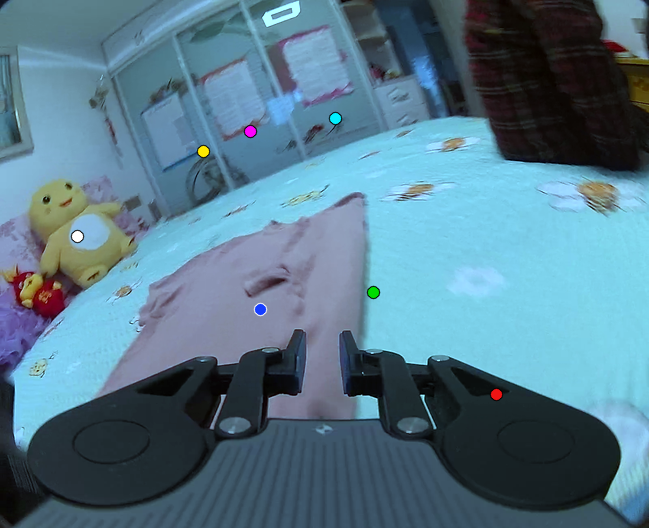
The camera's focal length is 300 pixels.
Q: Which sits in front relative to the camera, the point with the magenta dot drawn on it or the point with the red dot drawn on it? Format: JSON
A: {"answer": "point with the red dot drawn on it"}
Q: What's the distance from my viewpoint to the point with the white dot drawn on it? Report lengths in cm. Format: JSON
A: {"answer_cm": 103.5}
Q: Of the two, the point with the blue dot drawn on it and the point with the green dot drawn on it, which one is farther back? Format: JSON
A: {"answer": "point with the blue dot drawn on it"}
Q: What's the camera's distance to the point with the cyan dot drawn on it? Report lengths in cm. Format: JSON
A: {"answer_cm": 219.9}
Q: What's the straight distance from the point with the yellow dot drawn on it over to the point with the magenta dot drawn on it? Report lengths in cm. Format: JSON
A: {"answer_cm": 44.0}
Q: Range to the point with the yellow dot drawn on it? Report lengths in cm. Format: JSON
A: {"answer_cm": 228.7}
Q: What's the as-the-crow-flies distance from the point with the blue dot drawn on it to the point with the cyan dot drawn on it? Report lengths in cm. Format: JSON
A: {"answer_cm": 221.3}
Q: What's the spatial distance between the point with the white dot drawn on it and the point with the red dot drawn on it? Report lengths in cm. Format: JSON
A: {"answer_cm": 154.1}
